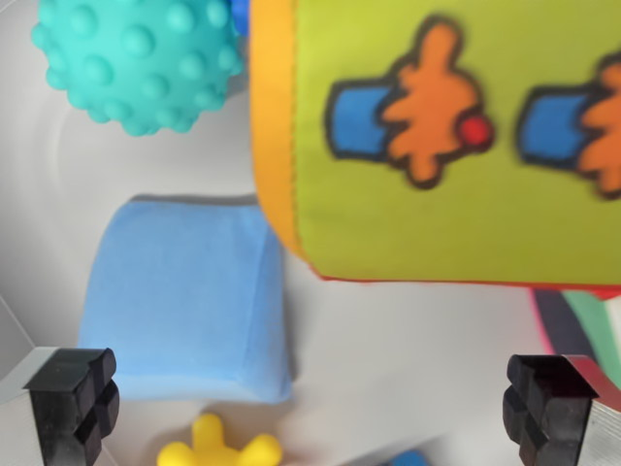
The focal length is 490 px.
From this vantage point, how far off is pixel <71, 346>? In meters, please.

0.235 m

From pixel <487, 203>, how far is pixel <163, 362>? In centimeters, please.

15.6 cm

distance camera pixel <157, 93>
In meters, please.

0.151 m

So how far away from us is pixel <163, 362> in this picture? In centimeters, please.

18.7 cm

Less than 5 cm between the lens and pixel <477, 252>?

no

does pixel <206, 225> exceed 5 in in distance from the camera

yes

